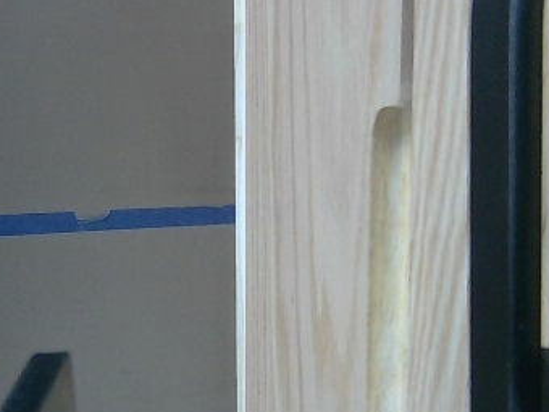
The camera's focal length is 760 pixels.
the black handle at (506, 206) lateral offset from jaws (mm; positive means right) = +36
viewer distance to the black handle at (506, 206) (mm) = 137
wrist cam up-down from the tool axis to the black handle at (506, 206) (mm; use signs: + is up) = +39
